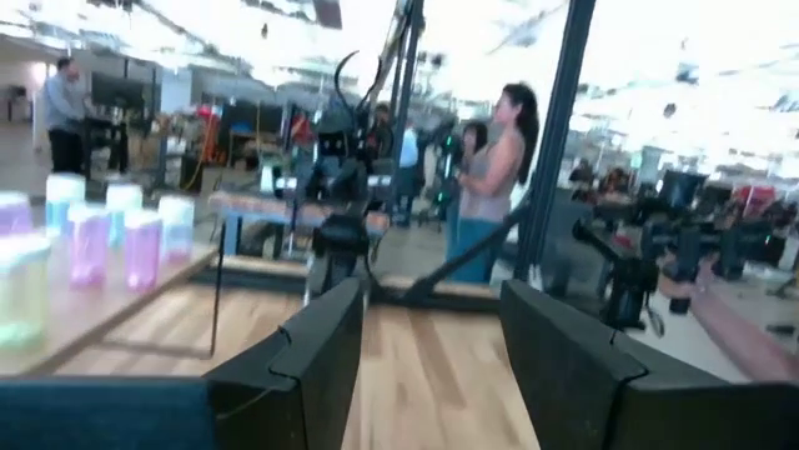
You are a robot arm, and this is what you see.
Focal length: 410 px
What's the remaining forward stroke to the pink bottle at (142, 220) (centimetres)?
That'd be 20.8 centimetres.

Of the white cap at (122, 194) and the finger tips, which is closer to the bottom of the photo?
The finger tips are nearer the bottom of the photo than the white cap at (122, 194).

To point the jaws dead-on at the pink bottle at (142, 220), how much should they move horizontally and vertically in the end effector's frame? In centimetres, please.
You'd move 21.9 centimetres to the left and 4.9 centimetres down.

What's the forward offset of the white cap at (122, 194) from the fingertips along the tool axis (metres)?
Around 0.311 metres forward.

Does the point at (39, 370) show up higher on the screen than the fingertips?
No.

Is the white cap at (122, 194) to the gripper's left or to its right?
For the white cap at (122, 194), it's left.

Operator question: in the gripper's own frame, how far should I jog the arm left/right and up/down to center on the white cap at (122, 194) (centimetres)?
To line the gripper up with the white cap at (122, 194) in its own frame, it should move 30.6 centimetres to the left and 5.5 centimetres down.

